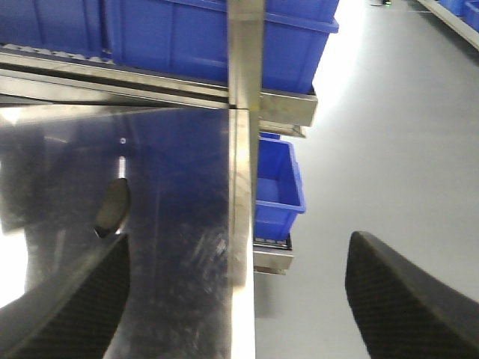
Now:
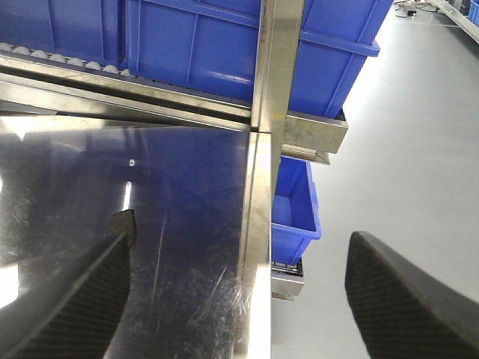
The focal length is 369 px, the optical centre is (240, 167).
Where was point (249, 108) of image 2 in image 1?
[226, 88]
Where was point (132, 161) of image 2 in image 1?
[123, 139]
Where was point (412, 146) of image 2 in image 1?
[391, 126]
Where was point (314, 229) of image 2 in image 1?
[299, 204]
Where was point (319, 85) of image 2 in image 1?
[289, 63]
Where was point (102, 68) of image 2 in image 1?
[87, 59]
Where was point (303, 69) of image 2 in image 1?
[273, 49]
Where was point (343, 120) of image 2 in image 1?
[314, 94]
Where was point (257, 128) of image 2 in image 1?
[235, 105]
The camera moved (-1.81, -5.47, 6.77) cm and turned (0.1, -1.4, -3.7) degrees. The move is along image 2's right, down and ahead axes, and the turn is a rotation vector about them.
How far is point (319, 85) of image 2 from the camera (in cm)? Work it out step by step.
In image 1: (289, 63)
Lens distortion: small
Without the rotation = (289, 63) rotated by (-0.1, 1.4, 3.7) degrees = (305, 67)
Disparity in y = 67 - 85 = -18 px
Pixels from centre = 67 - 167 = -100 px
Depth = (focal length × move down - pixels from centre × move ahead) / disparity = (369 × (-5.47) - (-100) × 6.77) / (-18) = (-2018.43 - (-677)) / (-18) = -1341.43 / (-18) = 74.5 cm
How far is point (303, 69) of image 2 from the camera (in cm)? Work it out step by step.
In image 1: (273, 49)
Lens distortion: small
Without the rotation = (273, 49) rotated by (-0.1, 1.4, 3.7) degrees = (290, 52)
Disparity in y = 52 - 69 = -17 px
Pixels from centre = 52 - 167 = -115 px
Depth = (focal length × move down - pixels from centre × move ahead) / disparity = (369 × (-5.47) - (-115) × 6.77) / (-17) = (-2018.43 - (-778.55)) / (-17) = -1239.88 / (-17) = 72.9 cm
